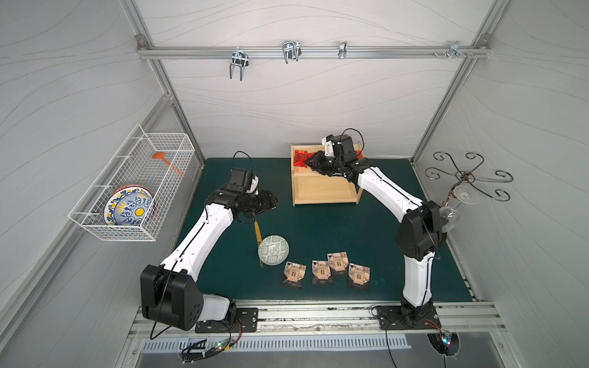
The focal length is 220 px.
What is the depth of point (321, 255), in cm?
89.1
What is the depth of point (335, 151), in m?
0.720
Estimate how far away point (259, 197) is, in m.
0.732
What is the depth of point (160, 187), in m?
0.621
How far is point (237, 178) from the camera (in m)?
0.637
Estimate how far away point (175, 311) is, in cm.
41.2
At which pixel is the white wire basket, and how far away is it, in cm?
(137, 192), 62.4 cm
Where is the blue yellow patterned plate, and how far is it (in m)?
(133, 205), 0.636 m
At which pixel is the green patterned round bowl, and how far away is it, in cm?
(273, 249), 90.2 cm
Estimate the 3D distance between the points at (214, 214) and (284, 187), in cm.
43.5
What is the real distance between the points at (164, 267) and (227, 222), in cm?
15.9
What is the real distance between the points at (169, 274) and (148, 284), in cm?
3.9
